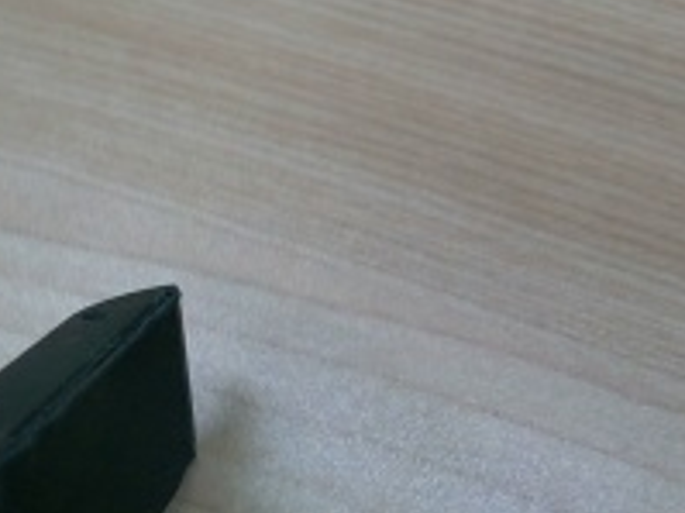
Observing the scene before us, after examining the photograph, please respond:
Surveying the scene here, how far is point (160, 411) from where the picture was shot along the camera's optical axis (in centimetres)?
8.2

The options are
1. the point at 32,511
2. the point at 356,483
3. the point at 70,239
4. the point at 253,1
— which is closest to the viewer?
the point at 32,511

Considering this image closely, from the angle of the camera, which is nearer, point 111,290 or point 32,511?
point 32,511

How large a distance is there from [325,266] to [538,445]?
0.041m

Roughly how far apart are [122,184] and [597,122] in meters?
0.078

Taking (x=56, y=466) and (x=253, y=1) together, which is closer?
(x=56, y=466)

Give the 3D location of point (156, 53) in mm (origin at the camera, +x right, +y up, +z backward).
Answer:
(-32, 36, -140)

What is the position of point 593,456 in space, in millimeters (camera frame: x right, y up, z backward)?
(33, -26, -94)

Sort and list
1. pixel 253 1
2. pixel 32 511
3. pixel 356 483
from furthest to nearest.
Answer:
pixel 253 1
pixel 356 483
pixel 32 511

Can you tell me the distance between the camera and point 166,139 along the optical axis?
13.0 centimetres

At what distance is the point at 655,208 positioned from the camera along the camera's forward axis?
11.0 centimetres

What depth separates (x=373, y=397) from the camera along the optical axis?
0.339ft

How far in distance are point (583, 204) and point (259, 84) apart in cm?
5.9

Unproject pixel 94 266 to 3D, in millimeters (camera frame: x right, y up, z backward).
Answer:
(-37, -2, -120)

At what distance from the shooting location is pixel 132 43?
0.142 metres

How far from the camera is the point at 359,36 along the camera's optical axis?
13.6 centimetres

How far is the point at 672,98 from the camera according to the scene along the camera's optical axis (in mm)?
120

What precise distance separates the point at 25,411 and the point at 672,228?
0.089m

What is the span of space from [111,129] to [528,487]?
0.090 m

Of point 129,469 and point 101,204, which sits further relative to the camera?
point 101,204

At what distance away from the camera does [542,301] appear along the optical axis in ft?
0.348

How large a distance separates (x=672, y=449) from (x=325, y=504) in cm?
4.6

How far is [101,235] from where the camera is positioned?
0.123 metres
